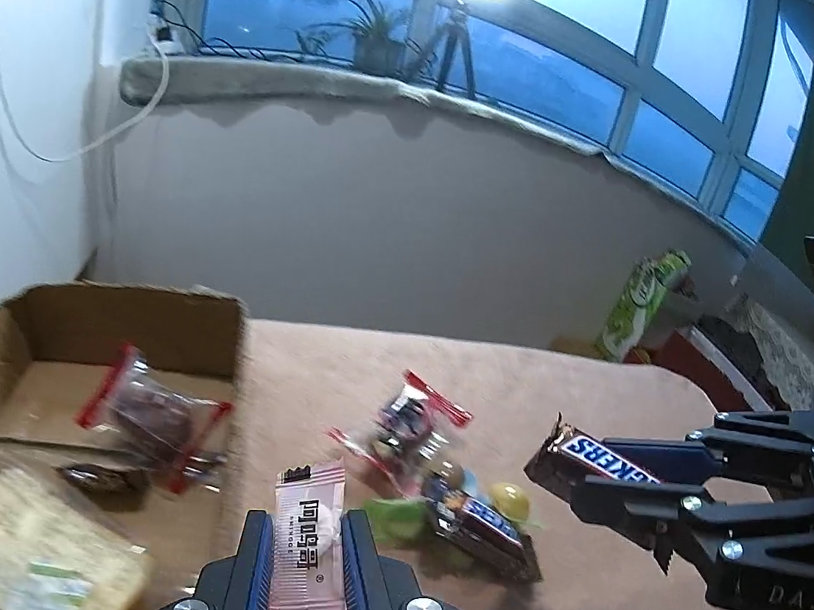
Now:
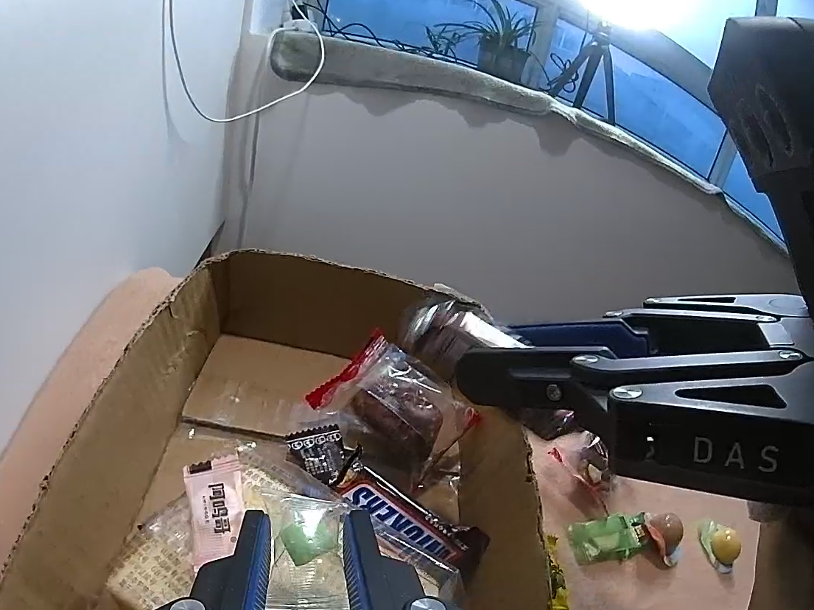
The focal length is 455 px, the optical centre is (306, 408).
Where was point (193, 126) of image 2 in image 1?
[36, 167]
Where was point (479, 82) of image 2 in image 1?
[321, 79]
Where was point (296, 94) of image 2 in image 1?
[140, 119]
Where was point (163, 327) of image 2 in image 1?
out of view
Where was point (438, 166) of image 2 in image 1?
[290, 167]
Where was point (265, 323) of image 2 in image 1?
[66, 347]
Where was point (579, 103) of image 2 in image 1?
[440, 83]
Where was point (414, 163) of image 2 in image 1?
[266, 168]
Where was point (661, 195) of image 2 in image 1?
[532, 164]
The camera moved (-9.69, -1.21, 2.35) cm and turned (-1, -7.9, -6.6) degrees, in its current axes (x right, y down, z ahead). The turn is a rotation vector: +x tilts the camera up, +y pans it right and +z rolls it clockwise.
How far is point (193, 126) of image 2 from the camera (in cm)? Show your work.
Same point in image 1: (36, 167)
Lens distortion: too large to triangulate
Depth ≈ 43.5 cm
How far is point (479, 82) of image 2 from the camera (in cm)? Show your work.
Same point in image 1: (321, 79)
Lens distortion: too large to triangulate
Depth ≈ 50.1 cm
